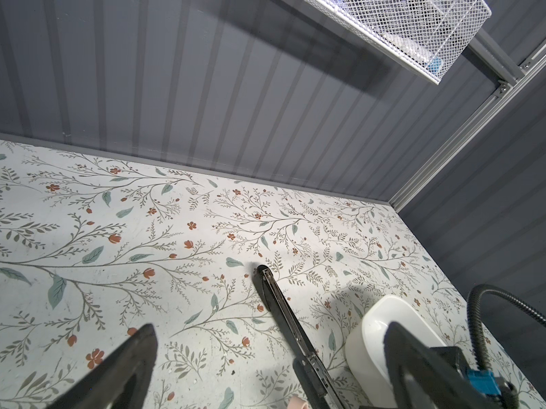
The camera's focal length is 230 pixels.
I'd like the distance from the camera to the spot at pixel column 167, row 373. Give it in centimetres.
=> approx. 26.4 cm
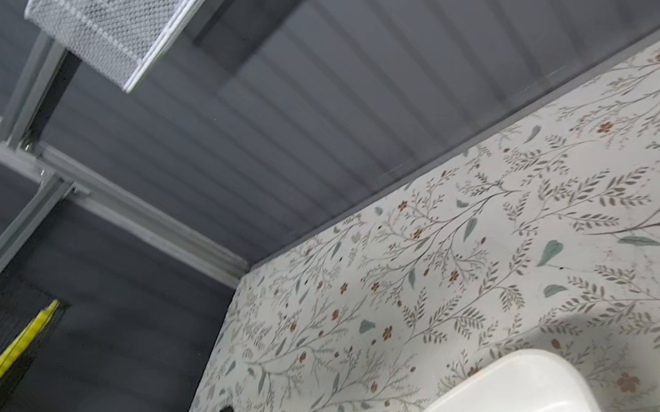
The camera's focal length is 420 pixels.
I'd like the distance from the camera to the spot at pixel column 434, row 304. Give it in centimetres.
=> approx. 46.5 cm
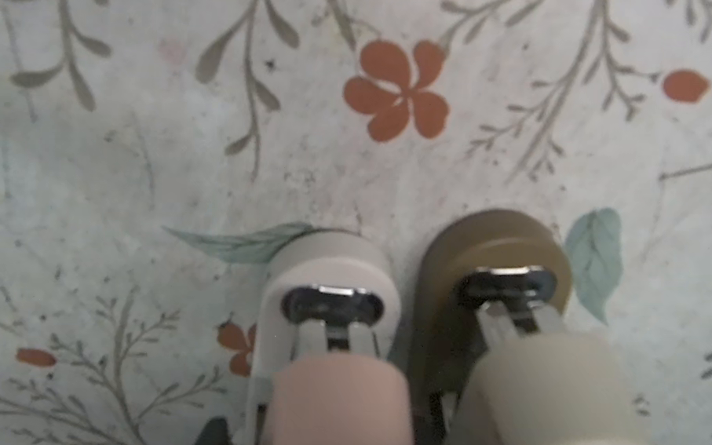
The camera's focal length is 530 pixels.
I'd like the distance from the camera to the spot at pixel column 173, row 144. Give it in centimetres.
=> approx. 9.0 cm
